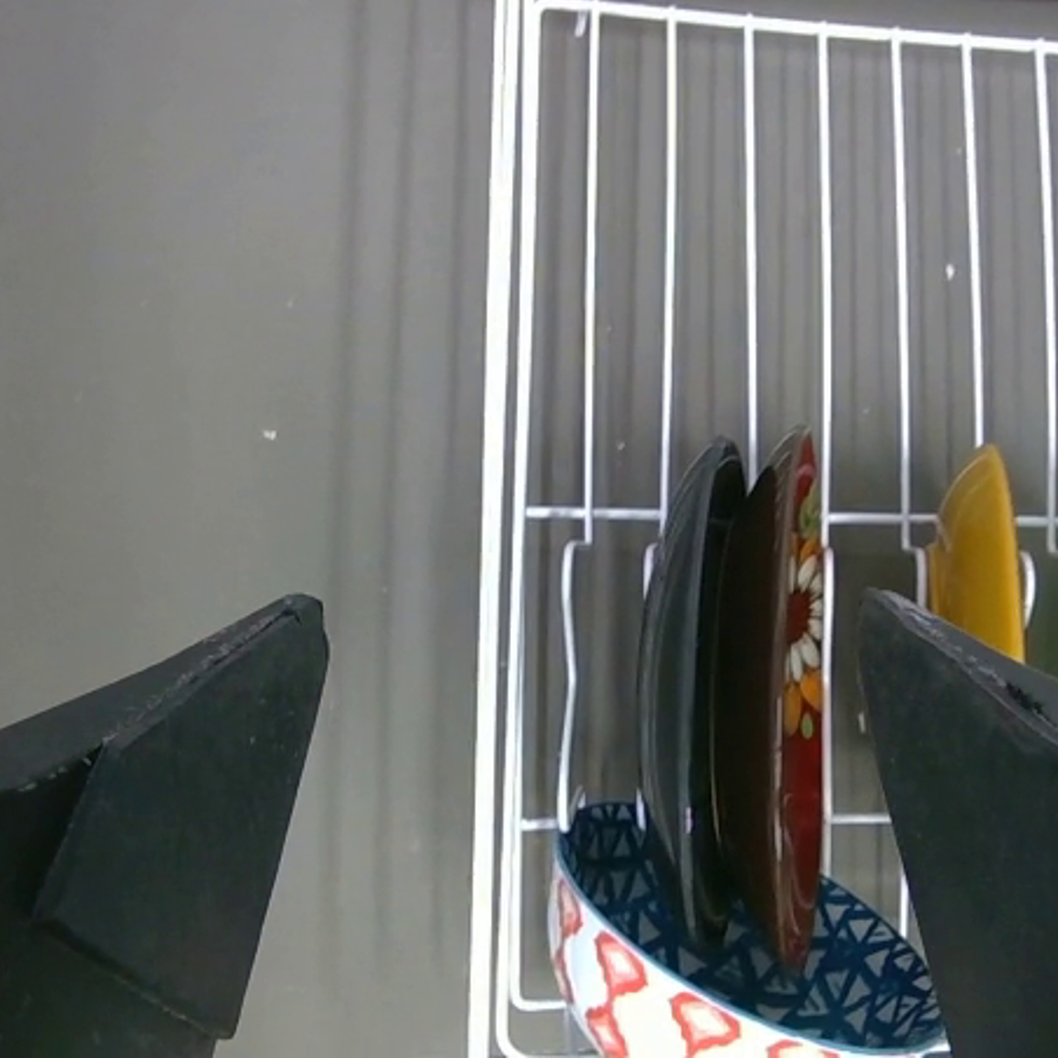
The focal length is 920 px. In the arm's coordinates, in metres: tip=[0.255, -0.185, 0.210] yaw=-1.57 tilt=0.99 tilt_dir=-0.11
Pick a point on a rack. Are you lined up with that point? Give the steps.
Rack: pixel (960, 221)
Where the gripper would land if lowered straight down: (506, 604)
Offset right in the image ≈ 0.182 m
Offset up in the image ≈ 0.156 m
Image right, in the arm's axes = (cos(yaw), sin(yaw)) = (cos(-1.57), sin(-1.57)) = (0.001, -1.000)
Image up, in the arm's axes = (-sin(yaw), cos(yaw)) = (1.000, 0.001)
Move = offset right · image right + offset up · image up = 0.182 · (0.001, -1.000) + 0.156 · (1.000, 0.001) = (0.156, -0.182) m
Goal = tip + move = (0.255, -0.185) + (0.156, -0.182) = (0.411, -0.367) m
Length of the move = √(0.156² + (-0.182)²) = 0.240 m
Lined up (within 0.02 m)? 0.240 ≥ 0.02, so no
